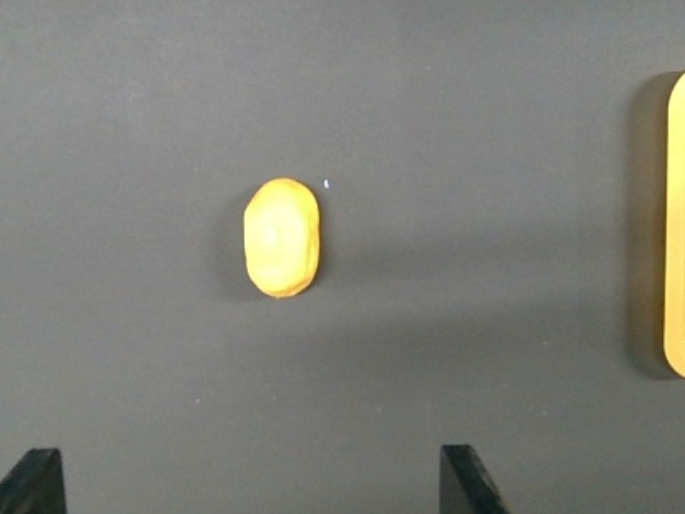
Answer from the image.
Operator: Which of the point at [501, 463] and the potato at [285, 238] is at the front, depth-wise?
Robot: potato at [285, 238]
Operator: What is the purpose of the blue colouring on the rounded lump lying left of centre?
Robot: The lump is yellow-orange, not blue.
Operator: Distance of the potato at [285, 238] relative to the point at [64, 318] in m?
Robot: 0.210
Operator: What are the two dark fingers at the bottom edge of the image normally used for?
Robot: Grasping and holding objects.
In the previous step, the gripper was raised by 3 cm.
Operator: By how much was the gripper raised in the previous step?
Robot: 3 cm.
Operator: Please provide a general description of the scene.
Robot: A smooth, rounded yellow-orange lump rests on a plain grey surface, slightly left of centre. Part of another yellow-orange object with rounded corners is visible at the right edge. The tips of two dark gripper fingers appear along the bottom edge, and a few small pale specks are scattered on the surface.
